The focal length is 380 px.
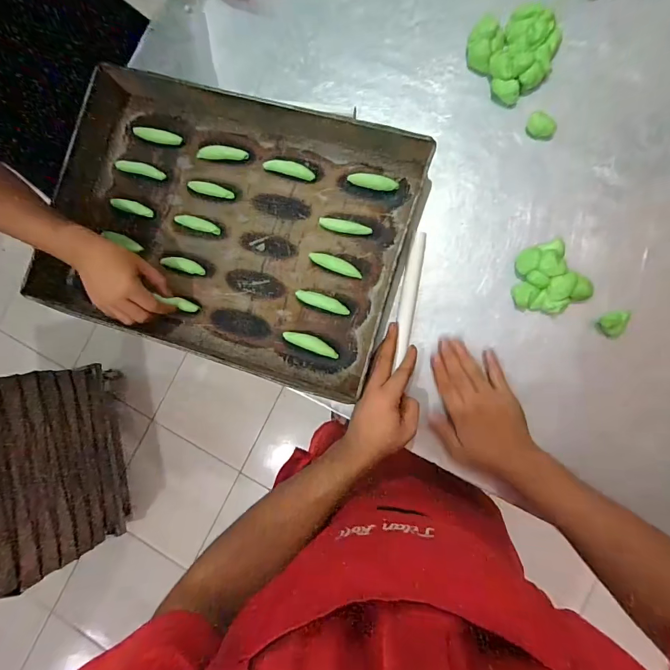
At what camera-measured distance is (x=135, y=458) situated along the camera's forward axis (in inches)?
52.80

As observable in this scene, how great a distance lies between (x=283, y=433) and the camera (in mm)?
1427

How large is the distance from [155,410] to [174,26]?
3.842 feet

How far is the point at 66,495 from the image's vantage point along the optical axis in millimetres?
1065

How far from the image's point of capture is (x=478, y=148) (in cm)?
54.1

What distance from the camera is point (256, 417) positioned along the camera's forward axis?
1.418m

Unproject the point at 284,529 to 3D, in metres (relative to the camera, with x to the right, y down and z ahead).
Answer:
(-0.052, 0.201, 0.394)

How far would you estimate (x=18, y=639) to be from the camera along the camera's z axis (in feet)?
4.270

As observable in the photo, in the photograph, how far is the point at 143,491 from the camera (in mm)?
1326

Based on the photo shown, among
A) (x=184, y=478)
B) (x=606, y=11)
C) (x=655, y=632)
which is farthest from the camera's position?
(x=184, y=478)

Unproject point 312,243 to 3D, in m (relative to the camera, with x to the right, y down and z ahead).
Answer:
(-0.033, -0.136, 0.562)

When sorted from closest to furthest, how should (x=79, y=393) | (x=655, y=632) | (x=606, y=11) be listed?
(x=655, y=632) → (x=606, y=11) → (x=79, y=393)

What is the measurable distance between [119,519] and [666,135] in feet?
5.152

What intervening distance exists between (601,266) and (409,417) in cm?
32.9

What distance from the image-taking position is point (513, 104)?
53.7 centimetres

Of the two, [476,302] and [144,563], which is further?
[144,563]

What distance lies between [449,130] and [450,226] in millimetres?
139

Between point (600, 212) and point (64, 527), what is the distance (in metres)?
1.392

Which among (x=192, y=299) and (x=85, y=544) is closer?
(x=192, y=299)

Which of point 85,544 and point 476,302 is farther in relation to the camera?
point 85,544

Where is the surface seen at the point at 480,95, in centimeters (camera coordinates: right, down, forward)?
(20.8, -34.3, 54.5)

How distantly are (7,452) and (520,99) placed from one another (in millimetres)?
1301

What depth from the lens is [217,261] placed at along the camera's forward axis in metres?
0.573
